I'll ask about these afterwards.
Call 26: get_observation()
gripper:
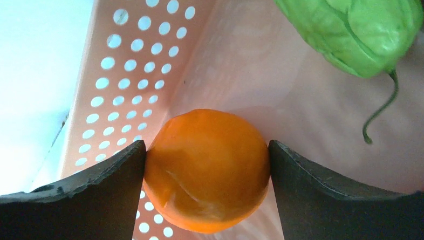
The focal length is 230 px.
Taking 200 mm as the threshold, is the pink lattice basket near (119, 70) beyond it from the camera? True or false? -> False
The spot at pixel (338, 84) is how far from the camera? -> It's 127 mm away.
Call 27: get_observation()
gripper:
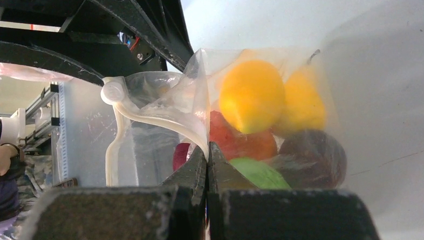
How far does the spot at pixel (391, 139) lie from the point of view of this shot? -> Estimated at 256 mm.
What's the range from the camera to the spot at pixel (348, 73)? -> It's roughly 286 mm from the lens.
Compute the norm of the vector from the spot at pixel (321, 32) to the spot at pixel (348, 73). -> ~68 mm
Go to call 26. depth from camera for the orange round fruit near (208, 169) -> I'd estimate 114 mm.
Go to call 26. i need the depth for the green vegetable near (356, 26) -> Its depth is about 87 mm.
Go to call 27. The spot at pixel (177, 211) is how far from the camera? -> Depth: 36 mm.
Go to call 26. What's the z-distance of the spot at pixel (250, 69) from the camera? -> That's 159 mm.
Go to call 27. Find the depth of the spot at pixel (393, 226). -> Its depth is about 249 mm.
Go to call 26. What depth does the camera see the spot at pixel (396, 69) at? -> About 110 mm from the camera.
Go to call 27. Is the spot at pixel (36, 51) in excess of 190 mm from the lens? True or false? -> False
